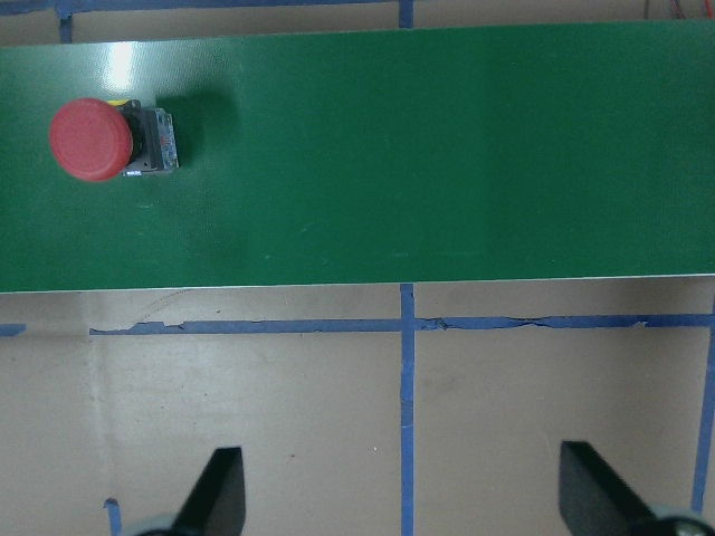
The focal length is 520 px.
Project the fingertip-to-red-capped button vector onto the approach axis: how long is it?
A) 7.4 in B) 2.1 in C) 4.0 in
C)
